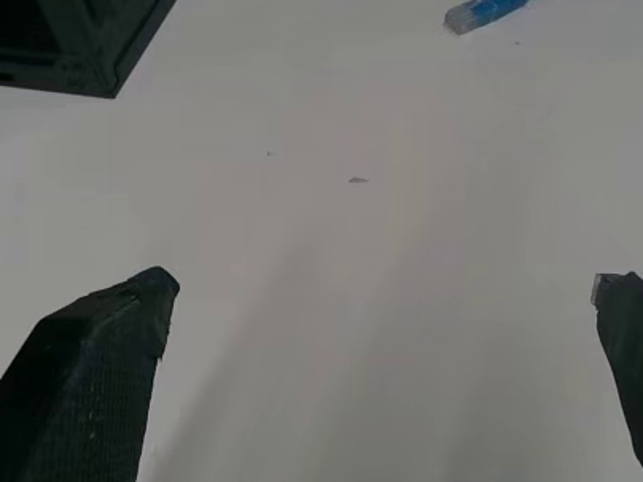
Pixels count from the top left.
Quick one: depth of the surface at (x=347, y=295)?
~20.9 centimeters
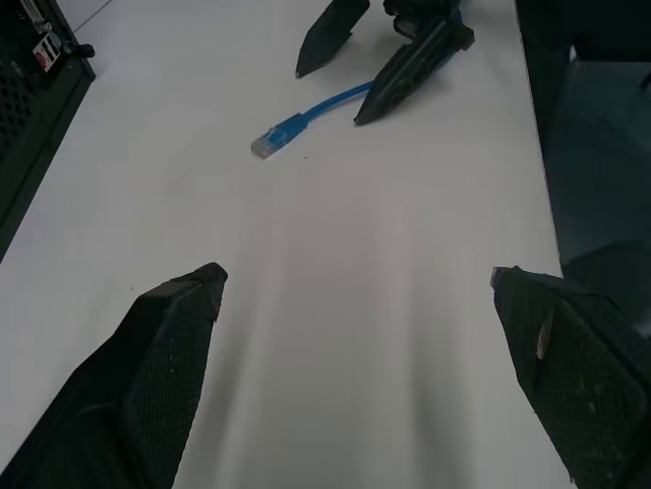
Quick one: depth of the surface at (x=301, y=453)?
~14.9 centimeters
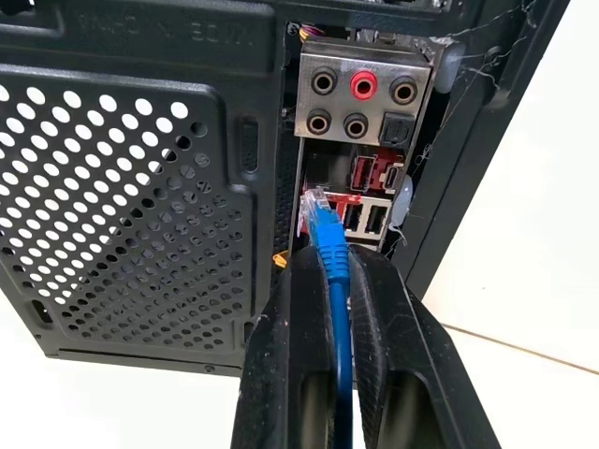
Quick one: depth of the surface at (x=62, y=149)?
~11.8 centimeters
